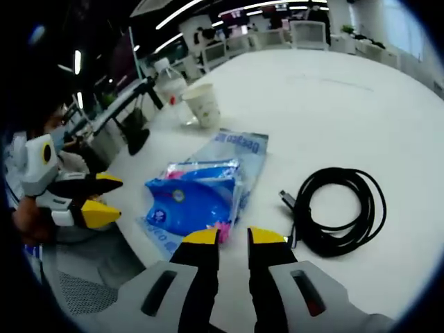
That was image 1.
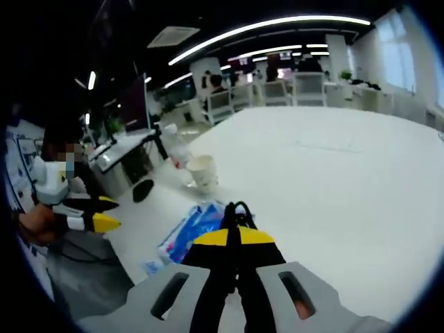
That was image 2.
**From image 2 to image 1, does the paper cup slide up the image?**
yes

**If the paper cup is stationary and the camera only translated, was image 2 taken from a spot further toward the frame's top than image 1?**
yes

